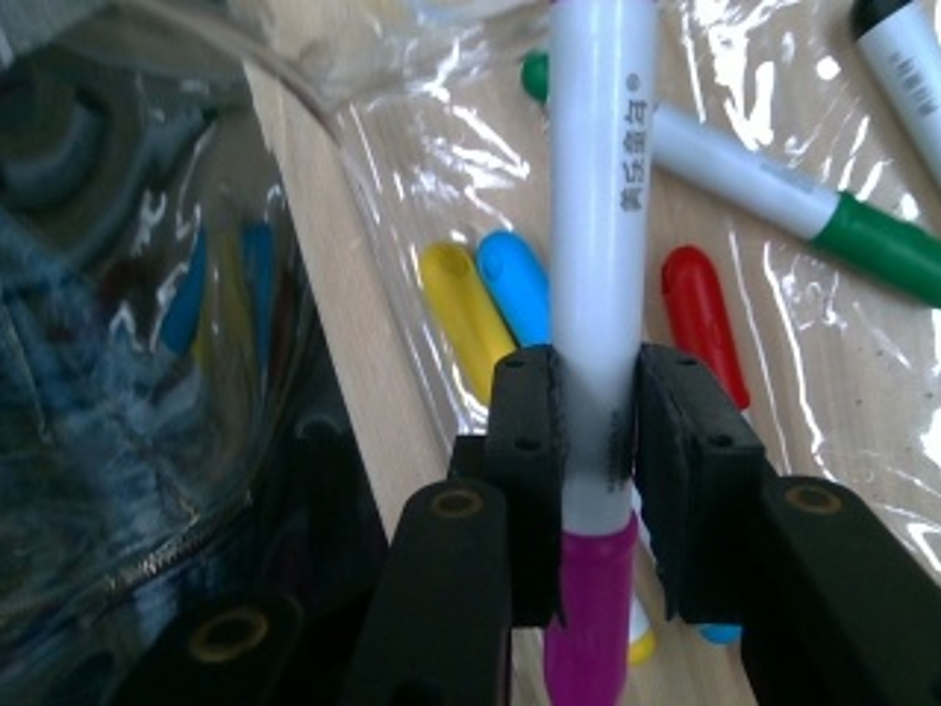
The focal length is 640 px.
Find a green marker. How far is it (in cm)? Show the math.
Pixel: (880, 242)
Opposite edges: (801, 236), (825, 189)
Size in the image = sqrt((825 - 801)^2 + (236 - 189)^2) = 53 px
Actual size: about 1.3 cm
Distance = focal length * actual size / size in the image = 640 * 1.3 / 53 = 15.7 cm
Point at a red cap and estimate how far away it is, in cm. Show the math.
Pixel: (704, 336)
Opposite edges: (673, 337), (727, 323)
Size in the image = sqrt((727 - 673)^2 + (337 - 323)^2) = 56 px
Actual size: about 1.5 cm
Distance = focal length * actual size / size in the image = 640 * 1.5 / 56 = 17.1 cm
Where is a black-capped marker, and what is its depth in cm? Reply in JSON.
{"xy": [910, 66], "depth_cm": 16.2}
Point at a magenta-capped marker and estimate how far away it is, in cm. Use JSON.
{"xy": [586, 663], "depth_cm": 9.9}
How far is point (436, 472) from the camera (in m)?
0.198
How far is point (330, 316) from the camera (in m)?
0.195
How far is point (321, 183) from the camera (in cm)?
19.0
